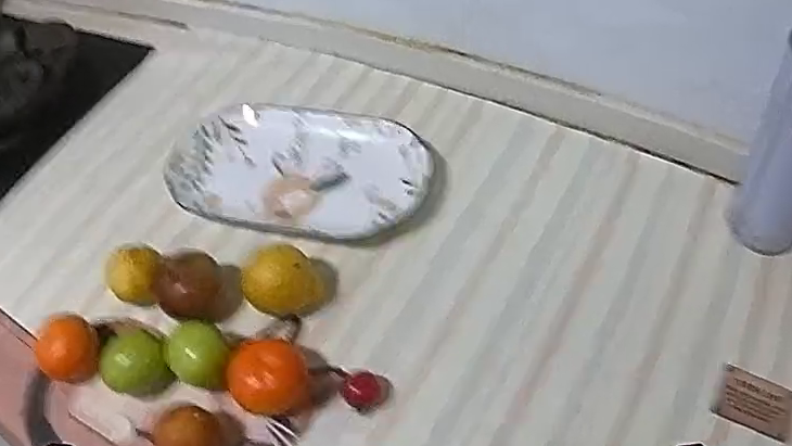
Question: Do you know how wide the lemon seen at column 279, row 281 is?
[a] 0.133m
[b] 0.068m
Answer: [b] 0.068m

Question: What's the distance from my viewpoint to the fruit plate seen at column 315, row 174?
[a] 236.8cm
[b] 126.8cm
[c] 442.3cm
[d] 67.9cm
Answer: [d] 67.9cm

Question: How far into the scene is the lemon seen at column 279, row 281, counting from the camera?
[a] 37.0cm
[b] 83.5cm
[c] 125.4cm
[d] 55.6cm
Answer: [d] 55.6cm

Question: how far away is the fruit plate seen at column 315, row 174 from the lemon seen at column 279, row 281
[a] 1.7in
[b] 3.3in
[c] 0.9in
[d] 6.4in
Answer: [d] 6.4in

